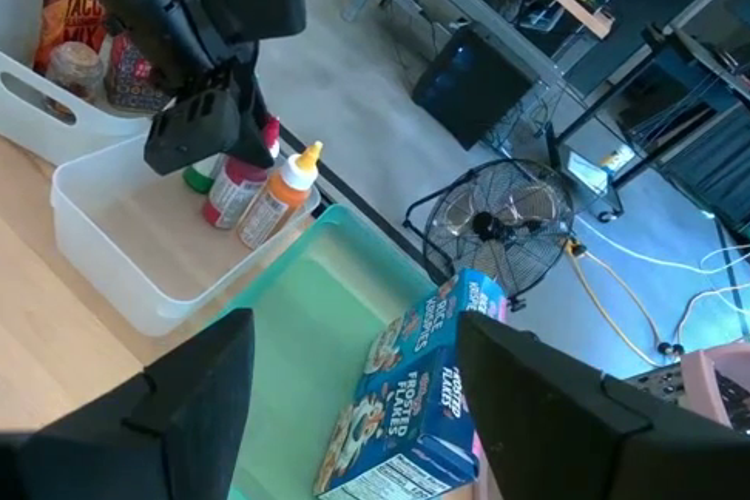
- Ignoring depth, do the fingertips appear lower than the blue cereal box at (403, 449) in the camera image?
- No
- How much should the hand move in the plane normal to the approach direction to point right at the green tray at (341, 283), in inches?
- 0.6 in right and 5.8 in down
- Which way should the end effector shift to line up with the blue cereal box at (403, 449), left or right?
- Right
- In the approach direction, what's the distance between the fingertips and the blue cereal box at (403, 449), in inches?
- 4.9 in
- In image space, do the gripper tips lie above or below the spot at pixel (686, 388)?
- Above
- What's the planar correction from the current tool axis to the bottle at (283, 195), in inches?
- 1.4 in left and 1.9 in down
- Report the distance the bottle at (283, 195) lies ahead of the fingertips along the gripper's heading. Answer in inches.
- 11.6 in
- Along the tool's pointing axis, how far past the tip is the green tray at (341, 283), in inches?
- 13.5 in
